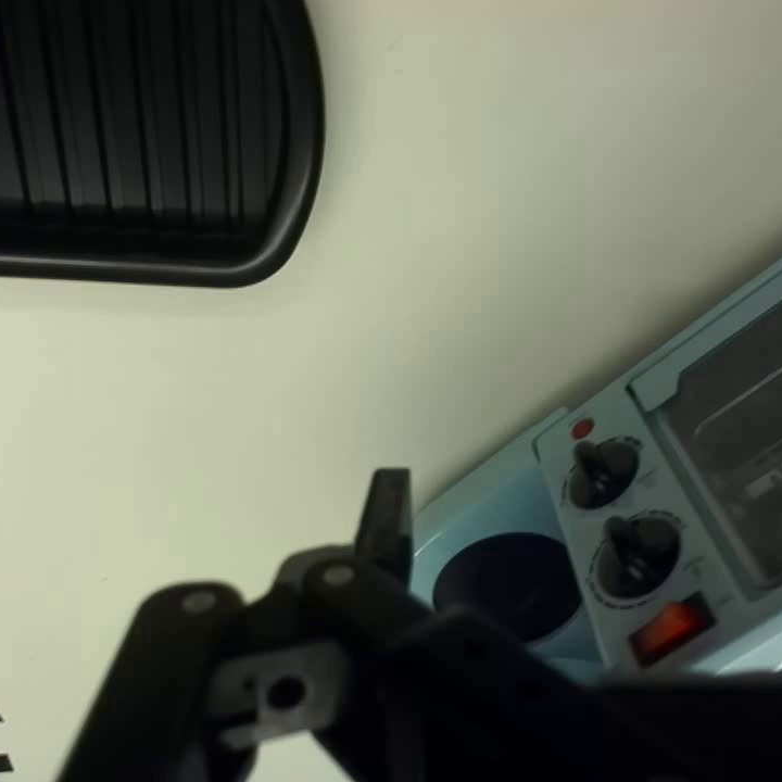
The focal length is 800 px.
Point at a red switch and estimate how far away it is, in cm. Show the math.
Position in the image: (673, 630)
Opposite edges: (635, 652), (702, 606)
Size in pixels = sqrt((702 - 635)^2 + (652 - 606)^2) = 81 px
Physical size: about 2.8 cm
Distance from the camera = focal length * physical size / size in pixels = 800 * 2.8 / 81 = 27.7 cm
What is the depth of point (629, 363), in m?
0.420
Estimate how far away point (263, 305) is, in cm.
38.8
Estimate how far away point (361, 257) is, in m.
0.381
